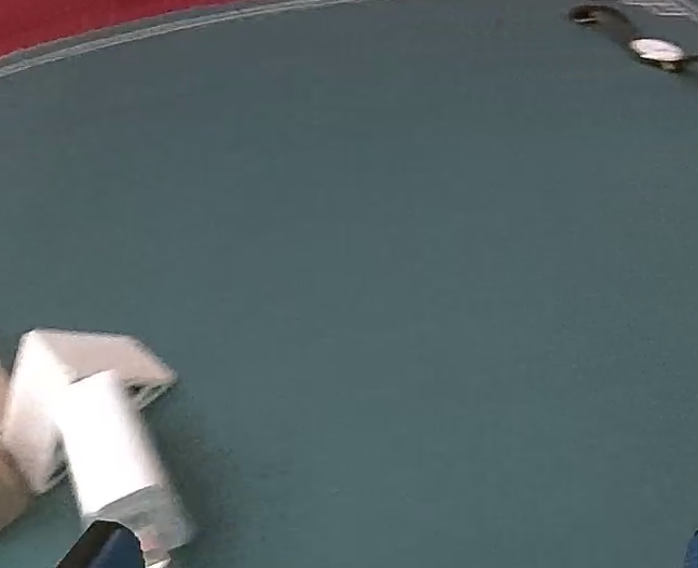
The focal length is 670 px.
Based on this photo, what's the distance between the surface at 370,5 and the surface at 563,558?
Options: 24.1 cm | 38.9 cm | 15.0 cm
38.9 cm
From this vantage point, how far off is the surface at 482,420?
Options: 11.6 cm | 29.4 cm | 7.3 cm | 18.5 cm
18.5 cm
Checking: how far is the surface at 640,149 from my camera right now?
Options: 54.0 cm | 102.3 cm | 28.5 cm
28.5 cm
